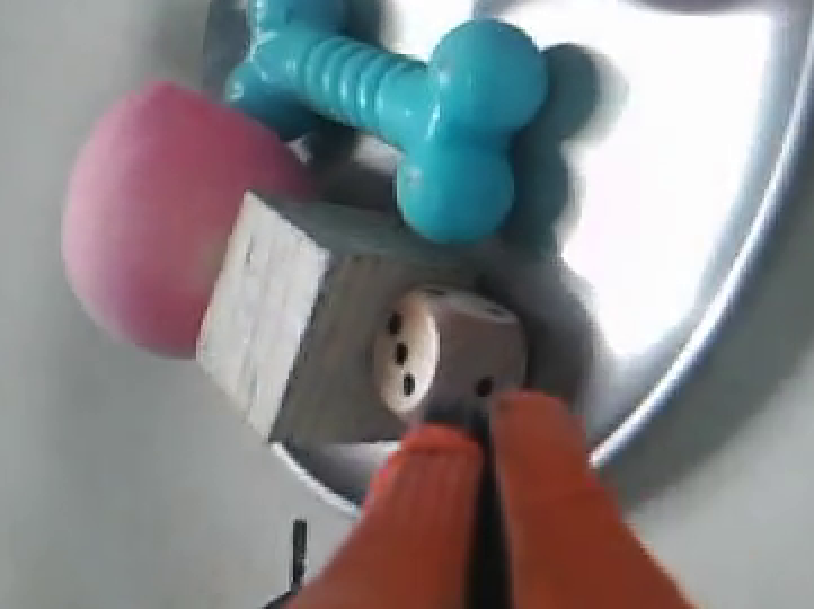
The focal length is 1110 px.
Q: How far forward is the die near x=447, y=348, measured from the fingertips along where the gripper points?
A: 13.3cm.
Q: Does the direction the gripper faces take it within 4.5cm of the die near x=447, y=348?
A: Nope.
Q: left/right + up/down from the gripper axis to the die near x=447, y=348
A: Left: 0.9cm and down: 5.6cm.
